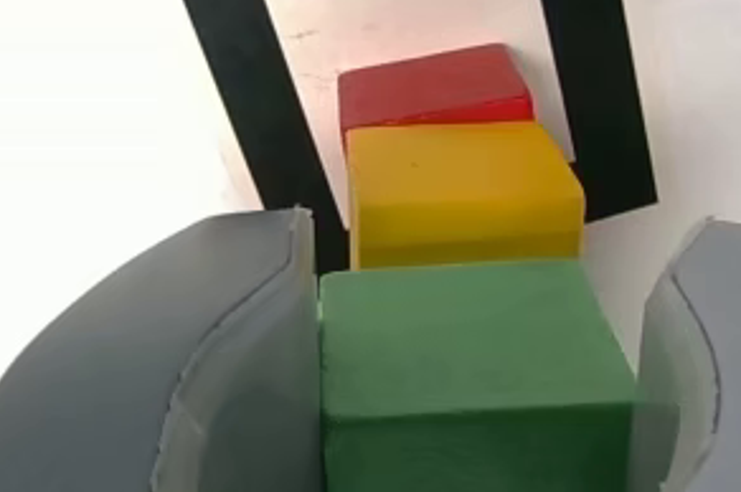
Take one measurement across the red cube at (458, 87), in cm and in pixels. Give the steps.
Real span ≈ 4.1 cm
Endpoints: (339, 102), (526, 80)
Span in the image = √((526 - 339)² + (102 - 80)²) = 188 px
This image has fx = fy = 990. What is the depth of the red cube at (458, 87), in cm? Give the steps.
Distance from the camera = focal length × real span / span in the image = 990 × 4.1 / 188 = 21.6 cm
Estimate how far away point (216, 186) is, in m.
0.255
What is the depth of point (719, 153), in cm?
25.0
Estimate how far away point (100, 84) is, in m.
0.241
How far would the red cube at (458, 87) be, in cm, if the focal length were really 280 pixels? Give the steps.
Distance from the camera = focal length × real span / span in the image = 280 × 4.1 / 188 = 6.1 cm
